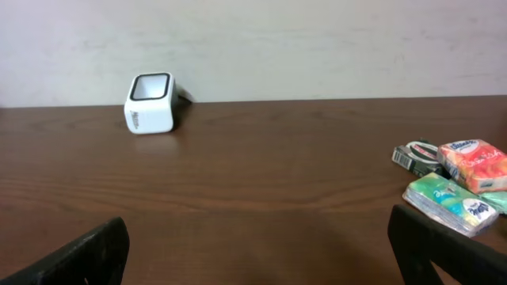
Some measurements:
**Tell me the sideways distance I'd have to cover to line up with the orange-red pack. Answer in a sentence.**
I need to move sideways to line up with the orange-red pack, and the move is 26.4 centimetres to the right.

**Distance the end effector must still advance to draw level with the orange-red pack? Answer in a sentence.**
Along the gripper's pointing direction, the orange-red pack lies ahead of the fingertips by 19.6 centimetres.

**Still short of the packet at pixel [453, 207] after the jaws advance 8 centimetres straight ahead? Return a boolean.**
true

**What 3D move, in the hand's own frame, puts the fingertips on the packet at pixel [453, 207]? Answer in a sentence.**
The fingertips will meet the packet at pixel [453, 207] after a gripper-frame move of 21.5 centimetres to the right, 10.6 centimetres down and 14.8 centimetres forward.

